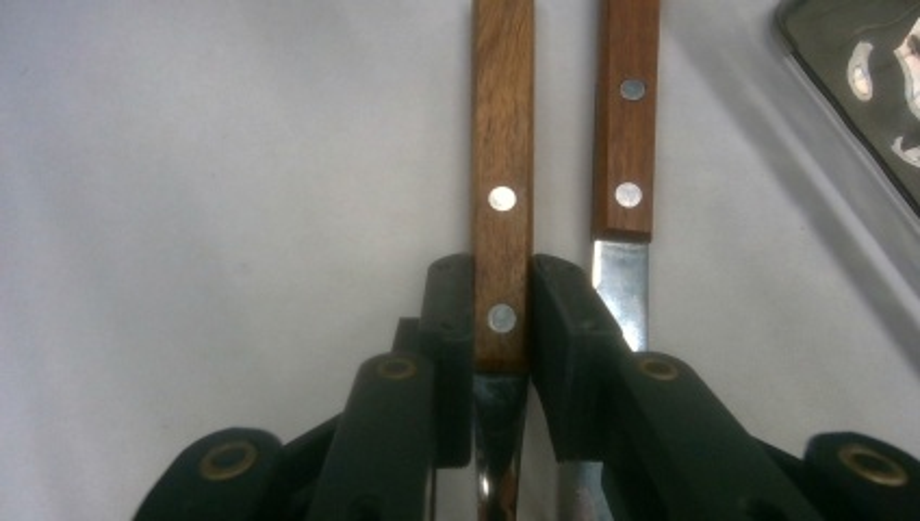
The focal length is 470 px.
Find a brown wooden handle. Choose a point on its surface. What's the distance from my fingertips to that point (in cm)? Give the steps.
Where the fingertips would meet: pixel (496, 288), depth ≈ 11.2 cm
Brown wooden handle: pixel (628, 35), depth ≈ 11.5 cm
Forward = object depth - fingertip depth = 11.5 - 11.2 = 0.3 cm
Right of the fingertips ≈ 3.2 cm
Down from the fingertips ≈ -6.1 cm
Total distance = sqrt(forward^2 + right^2 + down^2) = sqrt(0.3^2 + 3.2^2 + (-6.1)^2) = 6.9 cm
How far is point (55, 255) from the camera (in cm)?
11.5
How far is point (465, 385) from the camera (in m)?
0.072
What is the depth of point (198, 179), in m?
0.119
